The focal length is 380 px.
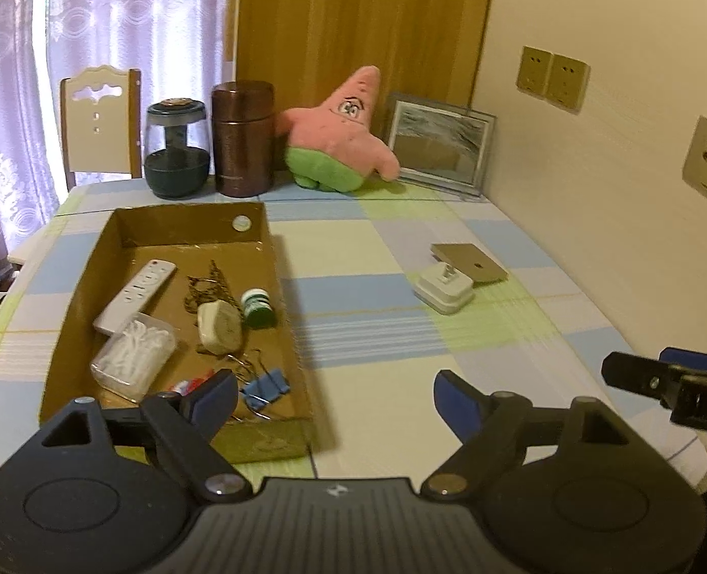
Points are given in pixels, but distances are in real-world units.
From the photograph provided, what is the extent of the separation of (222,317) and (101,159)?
3.759ft

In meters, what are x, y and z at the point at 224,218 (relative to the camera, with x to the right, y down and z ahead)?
(-0.176, -0.094, 0.493)

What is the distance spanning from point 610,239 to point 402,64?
502mm

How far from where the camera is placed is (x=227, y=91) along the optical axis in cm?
52.7

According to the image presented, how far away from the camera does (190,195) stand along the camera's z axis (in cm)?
61.4

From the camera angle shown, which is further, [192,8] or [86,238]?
[192,8]

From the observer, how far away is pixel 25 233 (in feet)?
4.174

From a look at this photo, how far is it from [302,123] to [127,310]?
43.3 cm

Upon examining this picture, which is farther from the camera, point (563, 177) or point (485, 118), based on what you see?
point (485, 118)

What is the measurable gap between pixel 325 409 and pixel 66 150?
1.407 m

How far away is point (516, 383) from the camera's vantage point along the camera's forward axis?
1.233 ft

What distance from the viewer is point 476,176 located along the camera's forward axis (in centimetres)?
70.9

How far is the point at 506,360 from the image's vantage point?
40.2 centimetres

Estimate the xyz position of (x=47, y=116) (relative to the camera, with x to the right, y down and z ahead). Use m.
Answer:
(-1.231, -0.691, 1.038)

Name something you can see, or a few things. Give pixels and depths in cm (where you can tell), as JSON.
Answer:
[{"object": "small green-capped bottle", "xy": [258, 309], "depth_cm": 38.2}, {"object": "blue binder clip", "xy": [266, 387], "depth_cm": 32.5}, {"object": "shallow brown cardboard tray", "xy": [284, 333]}, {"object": "tall copper-brown metal canister", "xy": [243, 138], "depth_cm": 57.5}, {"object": "cream oval tape measure", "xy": [219, 327], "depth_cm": 34.0}, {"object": "dark glass jar", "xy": [175, 154]}]

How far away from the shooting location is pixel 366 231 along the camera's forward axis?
581 mm

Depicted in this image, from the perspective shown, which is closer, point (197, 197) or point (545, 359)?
point (545, 359)

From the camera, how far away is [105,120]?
38.96 inches
